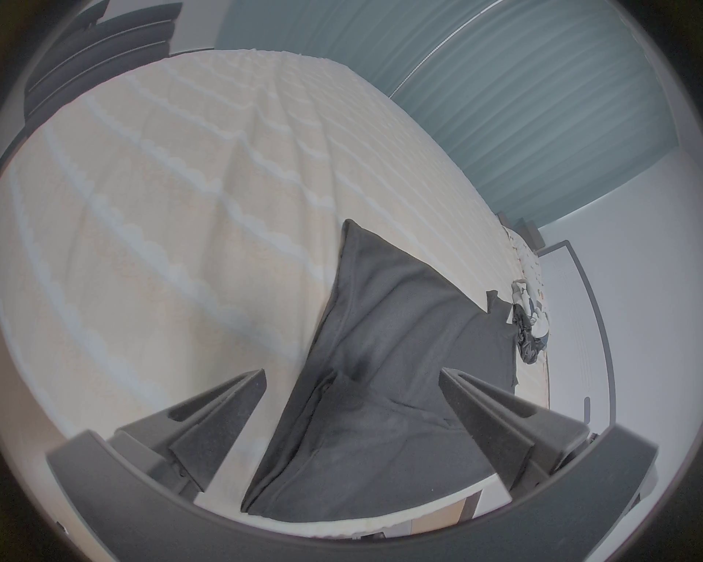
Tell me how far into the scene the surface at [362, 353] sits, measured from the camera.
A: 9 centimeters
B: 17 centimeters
B
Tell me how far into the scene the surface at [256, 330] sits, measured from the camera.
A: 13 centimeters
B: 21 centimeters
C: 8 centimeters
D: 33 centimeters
A
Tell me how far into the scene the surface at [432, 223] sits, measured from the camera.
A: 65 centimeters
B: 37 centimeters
B
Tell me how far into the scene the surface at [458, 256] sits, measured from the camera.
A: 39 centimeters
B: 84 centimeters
A
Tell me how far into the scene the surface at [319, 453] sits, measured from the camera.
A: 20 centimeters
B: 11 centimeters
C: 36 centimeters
B
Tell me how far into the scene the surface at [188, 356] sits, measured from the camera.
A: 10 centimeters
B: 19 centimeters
A
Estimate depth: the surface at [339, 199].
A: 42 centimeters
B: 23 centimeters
B
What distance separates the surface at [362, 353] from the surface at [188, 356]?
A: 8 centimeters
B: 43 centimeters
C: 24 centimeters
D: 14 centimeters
D
